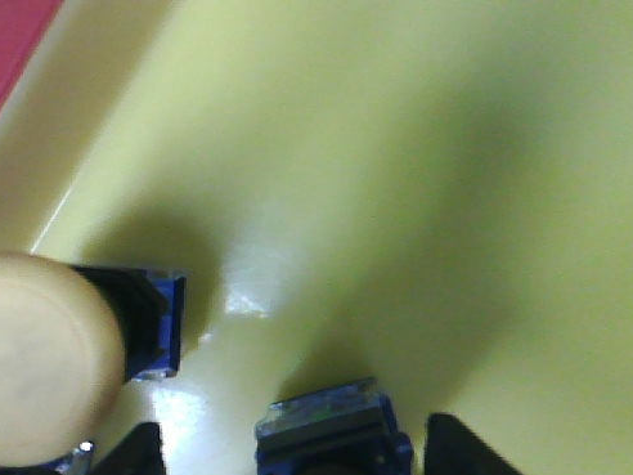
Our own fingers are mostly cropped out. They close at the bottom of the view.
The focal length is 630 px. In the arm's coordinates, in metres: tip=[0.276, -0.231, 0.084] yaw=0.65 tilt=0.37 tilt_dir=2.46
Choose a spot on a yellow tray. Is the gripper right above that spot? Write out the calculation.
Yellow tray: at (438, 198)
Going straight down, the gripper lands at: (304, 466)
Offset right in the picture: about 0.035 m
Offset up in the picture: about 0.059 m
Picture right, in the arm's axes = (cos(yaw), sin(yaw)) = (cos(0.65), sin(0.65)) = (0.796, 0.605)
Picture up, in the arm's axes = (-sin(yaw), cos(yaw)) = (-0.605, 0.796)
Move = offset right * picture right + offset up * picture up = 0.035 * (0.796, 0.605) + 0.059 * (-0.605, 0.796) = (-0.008, 0.068) m
Goal = tip + move = (0.276, -0.231) + (-0.008, 0.068) = (0.268, -0.163) m
Distance to move = sqrt((-0.008)^2 + 0.068^2) = 0.068 m
Lined up (within 0.02 m)? 0.068 >= 0.02, so no
